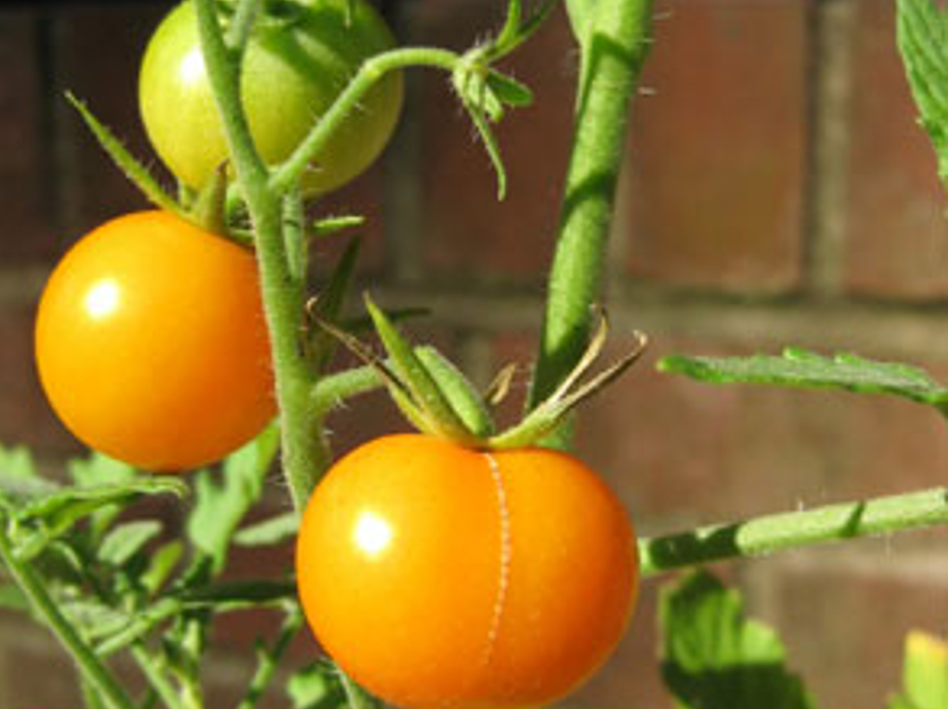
What does the tomato calyx at pixel (461, 399) measure lengthwise (cm)?
2.9 cm.
How big is the yellow-green tomato at pixel (270, 92) along its longest side?
[A] 0.6 cm
[B] 1.2 cm
[C] 5.4 cm
[D] 2.5 cm
[D]
From where this photo was taken, how far away is the tomato calyx at pixel (461, 399)?
[A] 53.4 cm
[B] 5.1 cm
[C] 24.4 cm
[D] 11.2 cm
[C]
So how far away from us is the cherry tomato at pixel (467, 574) in this picture?
[A] 13.3 cm
[B] 23.4 cm
[B]
I want to know how far the yellow-green tomato at pixel (270, 92) is from the camera.
[A] 24.8 cm
[B] 47.3 cm
[C] 13.0 cm
[A]
